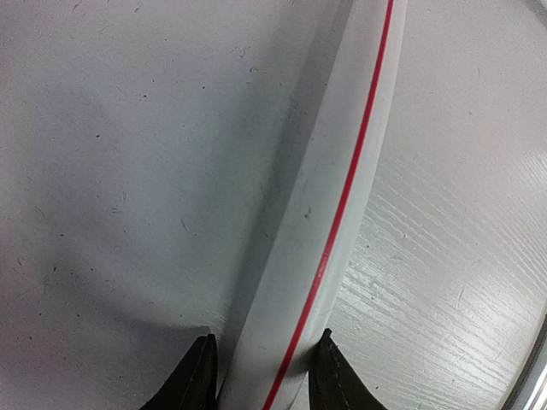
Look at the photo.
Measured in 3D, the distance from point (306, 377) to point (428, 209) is nine centimetres.
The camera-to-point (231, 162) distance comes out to eleven centimetres.
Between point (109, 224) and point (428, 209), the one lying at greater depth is point (428, 209).
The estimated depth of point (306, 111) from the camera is eleven centimetres.
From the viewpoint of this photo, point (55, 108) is ten centimetres away.
